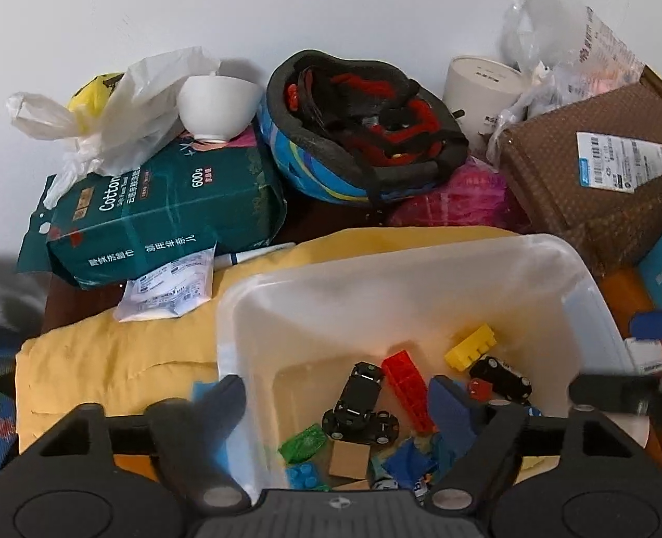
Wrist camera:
- camera range to the white bowl at column 218, row 105: 37.5 cm
- viewer distance to the green pack at column 164, row 217: 37.2 cm
- the plastic bag at column 128, row 107 observed depth: 32.6 cm
